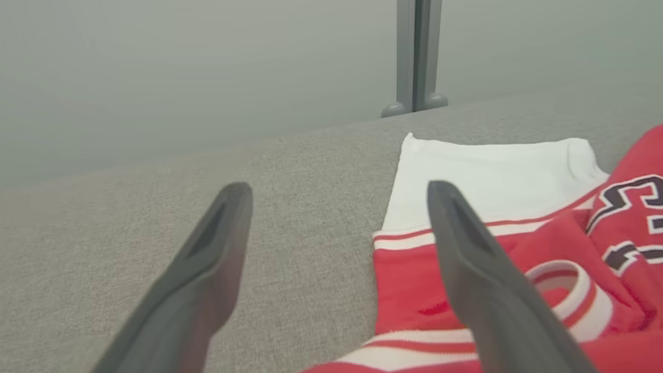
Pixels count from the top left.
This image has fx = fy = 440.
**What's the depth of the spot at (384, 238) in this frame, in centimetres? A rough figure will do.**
Roughly 23 centimetres.

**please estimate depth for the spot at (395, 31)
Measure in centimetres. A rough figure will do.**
Roughly 61 centimetres.

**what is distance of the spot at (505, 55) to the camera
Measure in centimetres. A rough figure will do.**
Roughly 68 centimetres.

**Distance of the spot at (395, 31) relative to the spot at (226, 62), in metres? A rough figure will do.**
Roughly 0.24 metres.

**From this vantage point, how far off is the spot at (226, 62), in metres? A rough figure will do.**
Roughly 0.57 metres.

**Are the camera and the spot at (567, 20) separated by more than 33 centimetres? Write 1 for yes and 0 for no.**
1

